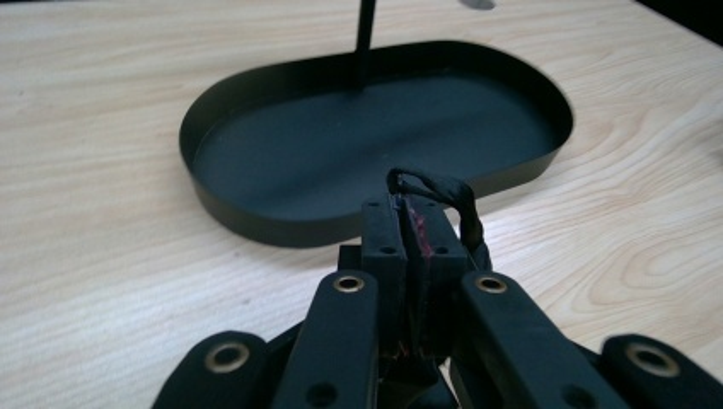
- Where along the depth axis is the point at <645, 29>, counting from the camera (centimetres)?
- 47.5 cm
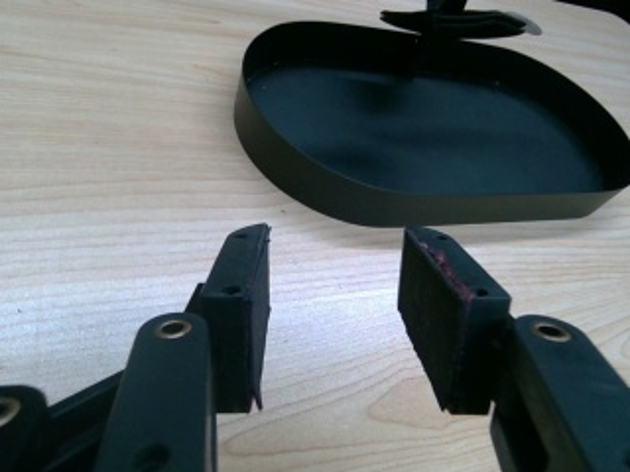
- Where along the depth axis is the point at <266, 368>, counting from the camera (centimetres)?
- 17.1 cm
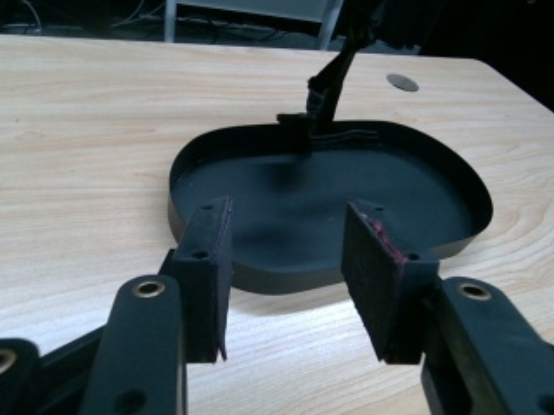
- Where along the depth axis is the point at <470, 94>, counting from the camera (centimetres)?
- 58.9 cm
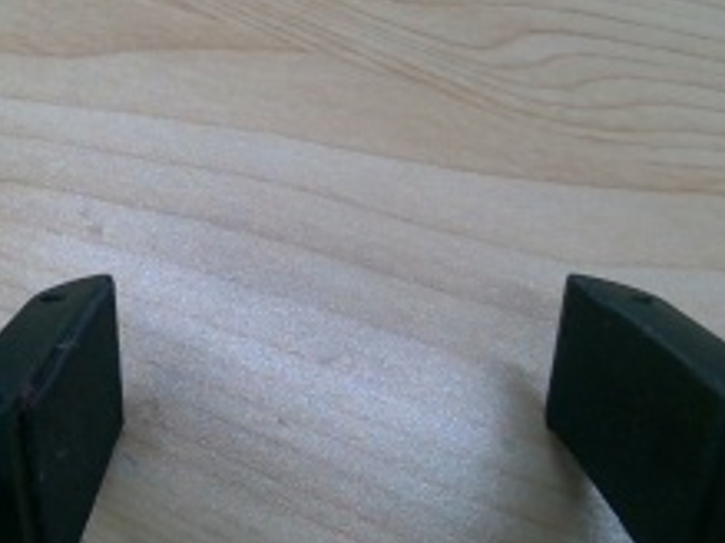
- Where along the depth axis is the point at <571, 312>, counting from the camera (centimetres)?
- 8.9 cm
